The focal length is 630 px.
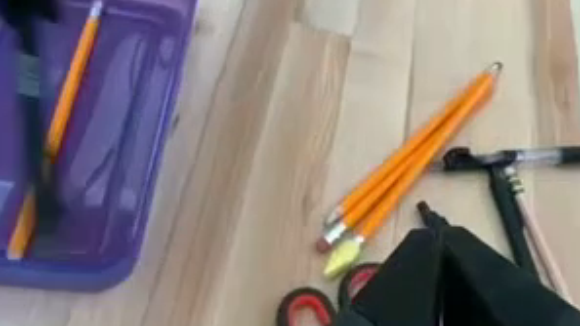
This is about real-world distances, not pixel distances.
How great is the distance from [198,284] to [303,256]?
0.186 ft

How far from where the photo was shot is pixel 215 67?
0.411m

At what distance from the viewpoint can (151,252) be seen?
1.113 feet

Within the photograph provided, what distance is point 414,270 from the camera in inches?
3.35

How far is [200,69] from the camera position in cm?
40.9

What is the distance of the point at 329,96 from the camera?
411mm

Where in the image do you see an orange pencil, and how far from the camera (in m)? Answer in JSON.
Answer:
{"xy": [61, 112], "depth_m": 0.373}

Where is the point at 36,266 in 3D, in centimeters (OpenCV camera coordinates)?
(-10.8, 4.5, 29.3)

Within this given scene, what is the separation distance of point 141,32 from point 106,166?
0.331ft

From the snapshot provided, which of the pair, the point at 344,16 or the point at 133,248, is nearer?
the point at 133,248

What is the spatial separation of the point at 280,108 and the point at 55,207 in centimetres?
13.8

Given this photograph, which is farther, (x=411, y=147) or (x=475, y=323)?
(x=411, y=147)

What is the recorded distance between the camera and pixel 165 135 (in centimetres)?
37.0

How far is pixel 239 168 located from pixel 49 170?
0.098 m

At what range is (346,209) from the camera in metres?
0.364

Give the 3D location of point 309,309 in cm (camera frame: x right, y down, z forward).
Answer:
(1.1, 7.6, 33.3)

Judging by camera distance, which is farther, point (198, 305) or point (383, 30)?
point (383, 30)

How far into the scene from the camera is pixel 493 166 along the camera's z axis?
392 millimetres
